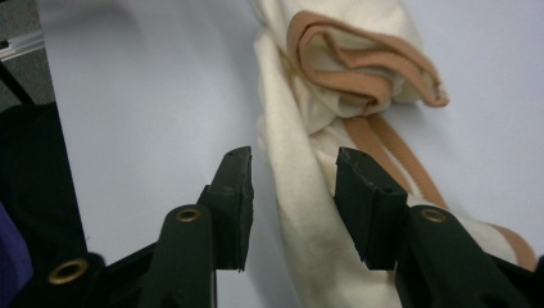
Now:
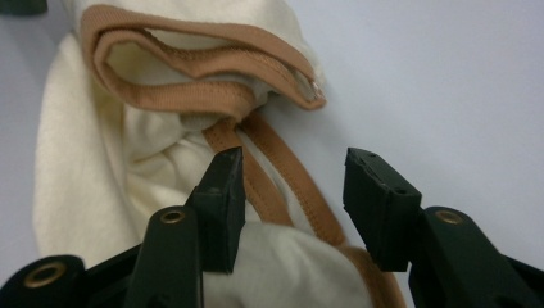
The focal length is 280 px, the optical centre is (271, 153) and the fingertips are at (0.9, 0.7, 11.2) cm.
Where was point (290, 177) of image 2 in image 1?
[411, 170]
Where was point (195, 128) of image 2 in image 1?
[344, 114]
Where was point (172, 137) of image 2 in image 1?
[324, 122]
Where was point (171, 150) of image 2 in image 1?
[317, 135]
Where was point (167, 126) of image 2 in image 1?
[322, 111]
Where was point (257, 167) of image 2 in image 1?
[387, 159]
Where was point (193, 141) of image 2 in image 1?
[335, 129]
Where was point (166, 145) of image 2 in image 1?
[318, 128]
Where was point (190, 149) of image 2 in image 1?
[332, 136]
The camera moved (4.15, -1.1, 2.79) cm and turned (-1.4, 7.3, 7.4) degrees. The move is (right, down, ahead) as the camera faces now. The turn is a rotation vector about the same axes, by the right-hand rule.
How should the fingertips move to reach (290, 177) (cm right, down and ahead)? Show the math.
Same point in image 1: (411, 170)
Lens distortion: small
Without the rotation = (411, 170) rotated by (1.4, -7.3, -7.4) degrees = (369, 147)
Shift in x = 369 − 290 = 79 px
Pixels from centre = 369 − 271 = 98 px
Depth = (focal length × move right − pixels from centre × move ahead) / shift = (280 × 4.15 − 98 × 2.79) / 79 = (1162 − 273.42) / 79 = 888.58 / 79 = 11.2 cm
Right of the camera = (x − centre x) × depth / focal length = (290 − 271) × 11.2 / 280 = 0.8 cm
Down from the camera = (y − centre y) × depth / focal length = (177 − 153) × 11.2 / 280 = 1.0 cm
Offset = (right, down, depth) − fingertips = (0.8, 1.0, 11.2) − (0.9, 0.7, 11.2) = (-0.1, 0.3, 0.0) cm
Between the fingers? yes
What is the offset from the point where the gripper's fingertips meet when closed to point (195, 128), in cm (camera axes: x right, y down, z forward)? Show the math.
Same point in image 1: (344, 114)
Lens distortion: small
Without the rotation = (344, 114) rotated by (1.4, -7.3, -7.4) degrees = (301, 101)
Shift in x = 301 − 195 = 106 px
Pixels from centre = 301 − 271 = 30 px
Depth = (focal length × move right − pixels from centre × move ahead) / shift = (280 × 4.15 − 30 × 2.79) / 106 = (1162 − 83.7) / 106 = 1078.3 / 106 = 10.2 cm
Right of the camera = (x − centre x) × depth / focal length = (195 − 271) × 10.2 / 280 = -2.8 cm
Down from the camera = (y − centre y) × depth / focal length = (128 − 153) × 10.2 / 280 = -0.9 cm
Offset = (right, down, depth) − fingertips = (-2.8, -0.9, 10.2) − (0.9, 0.7, 11.2) = (-3.7, -1.6, -1.0) cm
Between the fingers? maybe
